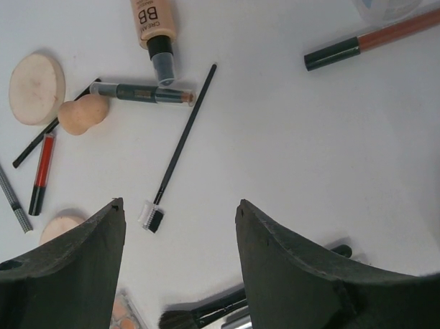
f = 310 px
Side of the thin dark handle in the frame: left.
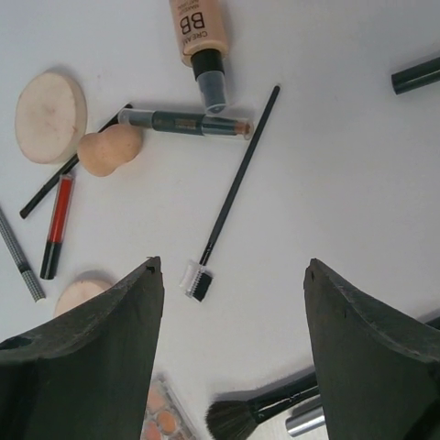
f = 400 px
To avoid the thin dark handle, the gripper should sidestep right.
